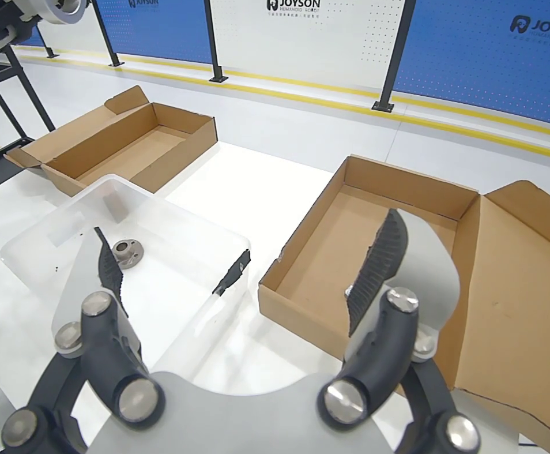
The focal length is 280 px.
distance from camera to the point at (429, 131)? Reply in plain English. Looking through the camera, the point at (429, 131) is about 175 centimetres away.
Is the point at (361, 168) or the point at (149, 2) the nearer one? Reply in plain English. Looking at the point at (361, 168) and the point at (149, 2), what sits nearer the lens is the point at (361, 168).
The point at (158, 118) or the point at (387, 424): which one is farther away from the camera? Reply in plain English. Of the point at (158, 118) and the point at (387, 424), the more distant from the viewpoint is the point at (158, 118).
